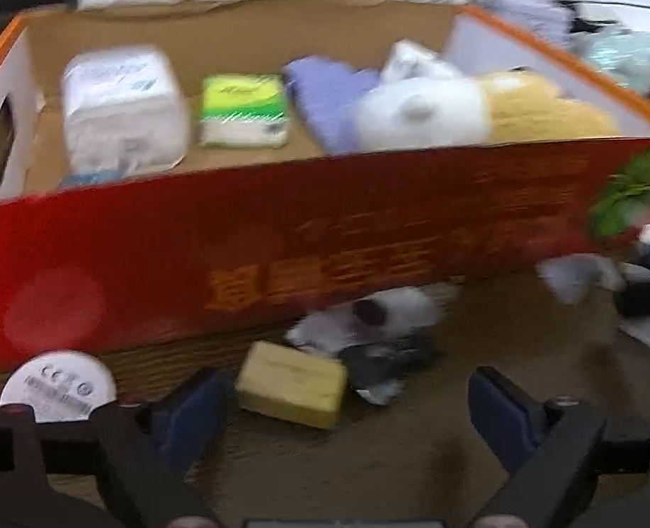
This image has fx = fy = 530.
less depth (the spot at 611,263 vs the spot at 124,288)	the spot at 124,288
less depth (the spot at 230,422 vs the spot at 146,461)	the spot at 146,461
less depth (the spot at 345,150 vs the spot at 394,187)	the spot at 394,187
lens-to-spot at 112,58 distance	11 in
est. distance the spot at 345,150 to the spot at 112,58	6 in
